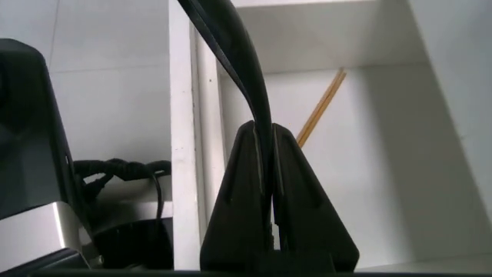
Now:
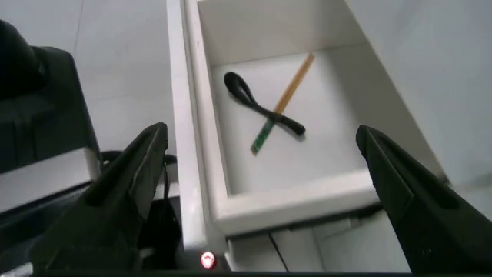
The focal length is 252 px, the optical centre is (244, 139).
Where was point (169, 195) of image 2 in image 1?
[162, 216]
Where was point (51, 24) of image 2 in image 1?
out of view
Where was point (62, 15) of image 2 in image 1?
out of view
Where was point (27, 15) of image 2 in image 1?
out of view
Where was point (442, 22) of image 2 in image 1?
out of view
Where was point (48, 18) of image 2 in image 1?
out of view
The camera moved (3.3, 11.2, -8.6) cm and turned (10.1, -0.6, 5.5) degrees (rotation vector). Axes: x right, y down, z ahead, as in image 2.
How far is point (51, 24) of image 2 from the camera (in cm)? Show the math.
Match in image 1: out of view, so can't triangulate
Depth by eye ≈ 102.1 cm
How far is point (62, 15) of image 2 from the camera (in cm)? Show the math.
Match in image 1: out of view, so can't triangulate
Depth by eye ≈ 104.9 cm
